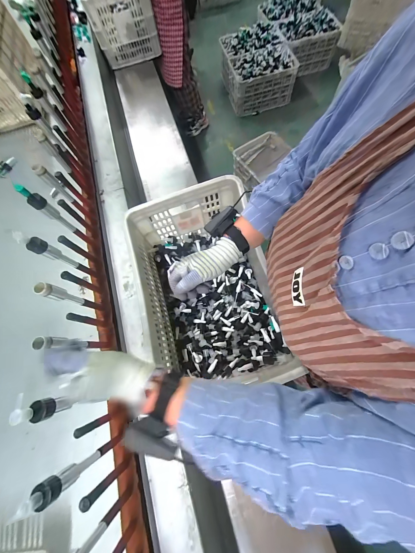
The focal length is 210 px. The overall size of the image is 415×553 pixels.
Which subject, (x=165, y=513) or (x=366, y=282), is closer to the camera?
(x=366, y=282)

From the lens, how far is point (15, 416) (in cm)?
28.5

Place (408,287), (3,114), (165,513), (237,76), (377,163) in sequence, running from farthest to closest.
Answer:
(237,76), (3,114), (165,513), (377,163), (408,287)

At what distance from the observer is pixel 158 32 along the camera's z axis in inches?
44.88

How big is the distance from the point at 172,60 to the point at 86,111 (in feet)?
2.586

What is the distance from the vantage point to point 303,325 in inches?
9.80

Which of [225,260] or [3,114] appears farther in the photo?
[3,114]

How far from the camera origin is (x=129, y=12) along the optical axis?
3.293 feet

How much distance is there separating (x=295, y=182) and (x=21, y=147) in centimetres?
107.1

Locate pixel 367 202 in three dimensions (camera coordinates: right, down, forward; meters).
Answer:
(0.148, -0.069, 0.196)

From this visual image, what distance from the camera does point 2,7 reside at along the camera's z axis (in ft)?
2.553

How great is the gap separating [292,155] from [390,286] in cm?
30.7

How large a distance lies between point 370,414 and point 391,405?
3.4 centimetres

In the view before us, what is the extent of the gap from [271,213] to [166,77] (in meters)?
1.547

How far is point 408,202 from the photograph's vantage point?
16.2 centimetres

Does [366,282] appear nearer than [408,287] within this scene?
No

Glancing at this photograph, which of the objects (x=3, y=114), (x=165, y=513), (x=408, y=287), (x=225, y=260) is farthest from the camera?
(x=3, y=114)

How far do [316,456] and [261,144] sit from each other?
1753 millimetres

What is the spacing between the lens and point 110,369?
28.5 centimetres

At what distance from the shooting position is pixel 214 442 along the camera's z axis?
0.257 metres

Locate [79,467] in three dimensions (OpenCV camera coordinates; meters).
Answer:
(-0.209, 0.313, 0.347)

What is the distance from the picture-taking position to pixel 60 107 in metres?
0.713

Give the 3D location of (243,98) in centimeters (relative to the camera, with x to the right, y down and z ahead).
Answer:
(29.6, -144.6, 171.4)
